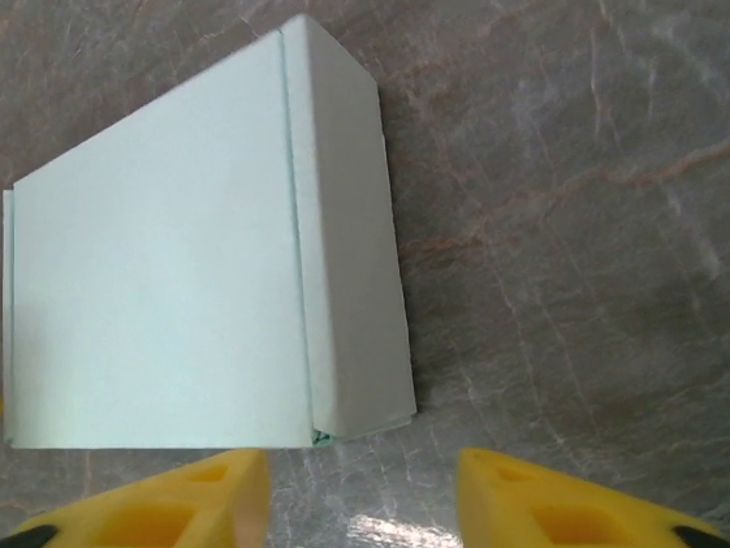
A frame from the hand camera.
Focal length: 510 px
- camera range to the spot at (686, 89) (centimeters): 11
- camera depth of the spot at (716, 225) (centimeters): 11
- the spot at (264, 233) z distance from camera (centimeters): 12
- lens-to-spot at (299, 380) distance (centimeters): 11
